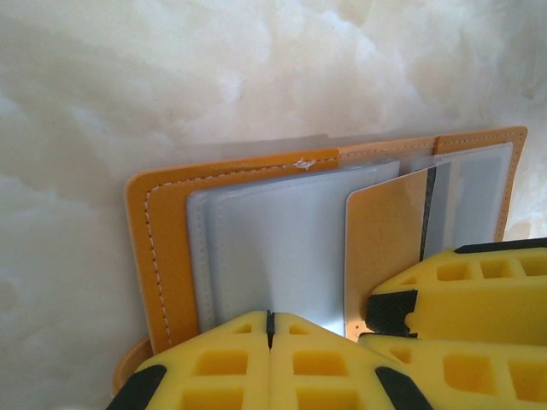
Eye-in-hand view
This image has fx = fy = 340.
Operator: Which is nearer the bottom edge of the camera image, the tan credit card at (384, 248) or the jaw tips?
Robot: the jaw tips
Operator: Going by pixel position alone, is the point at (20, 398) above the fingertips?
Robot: no
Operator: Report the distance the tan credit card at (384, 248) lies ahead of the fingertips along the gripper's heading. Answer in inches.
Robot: ~1.1 inches
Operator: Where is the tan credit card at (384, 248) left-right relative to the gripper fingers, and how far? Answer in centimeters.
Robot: right: 3.9 centimeters
